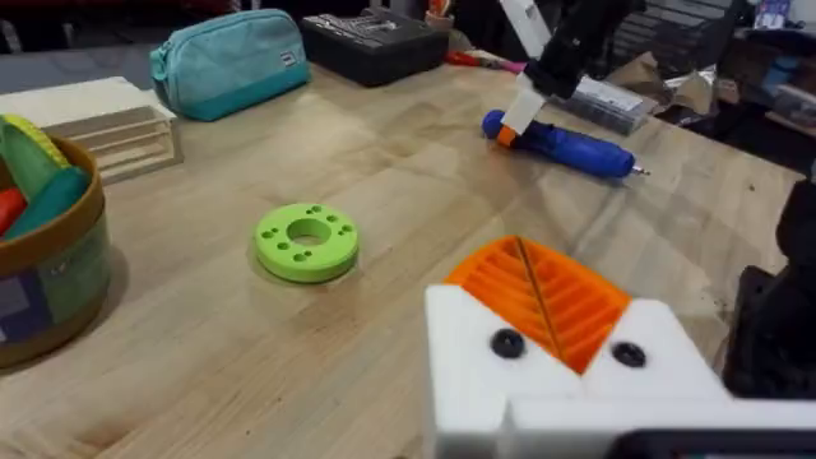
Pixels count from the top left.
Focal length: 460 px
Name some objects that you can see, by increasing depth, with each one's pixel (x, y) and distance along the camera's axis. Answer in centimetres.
brown round container: [55, 277]; 26.5 cm
green toy vegetable: [28, 153]; 29.0 cm
green plastic disc: [295, 242]; 41.2 cm
white wooden box: [129, 133]; 44.4 cm
teal pencil case: [217, 68]; 55.2 cm
black plastic case: [381, 46]; 70.7 cm

